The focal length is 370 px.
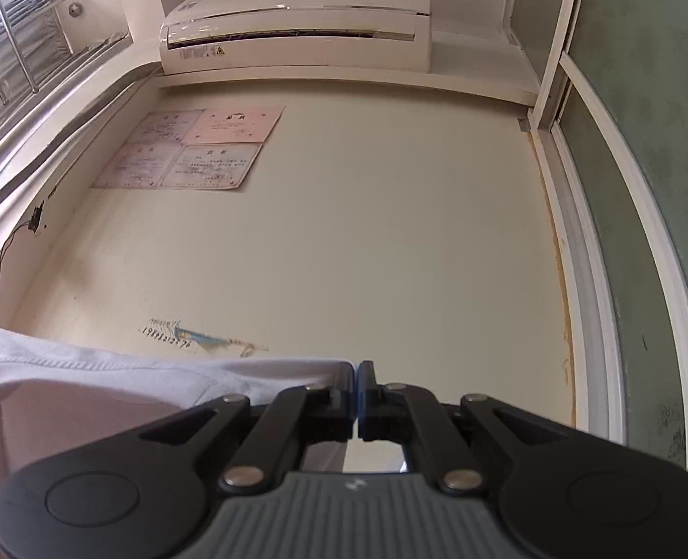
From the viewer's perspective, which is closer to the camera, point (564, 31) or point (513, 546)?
point (513, 546)

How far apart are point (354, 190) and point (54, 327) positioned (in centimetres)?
75.6

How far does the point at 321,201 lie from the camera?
83.1 centimetres

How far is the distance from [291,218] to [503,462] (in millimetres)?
769

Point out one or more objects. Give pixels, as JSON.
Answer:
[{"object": "shirt", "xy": [114, 380]}]

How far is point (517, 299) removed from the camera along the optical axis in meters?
0.655

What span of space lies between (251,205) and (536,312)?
2.108ft

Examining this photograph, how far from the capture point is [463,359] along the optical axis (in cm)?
57.7

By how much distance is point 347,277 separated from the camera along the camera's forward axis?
695 mm

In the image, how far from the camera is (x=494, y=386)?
21.44 inches

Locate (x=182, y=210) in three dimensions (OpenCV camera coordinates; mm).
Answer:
(-387, -168, 835)

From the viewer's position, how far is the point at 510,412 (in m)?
0.082

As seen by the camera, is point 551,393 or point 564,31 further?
point 564,31

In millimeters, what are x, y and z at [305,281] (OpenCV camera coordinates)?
(-70, 3, 693)

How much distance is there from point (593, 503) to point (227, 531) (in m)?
0.059

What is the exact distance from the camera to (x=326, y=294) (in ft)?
2.208

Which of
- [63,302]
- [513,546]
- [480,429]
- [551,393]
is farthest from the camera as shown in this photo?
[63,302]

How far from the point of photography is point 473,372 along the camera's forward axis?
22.11 inches
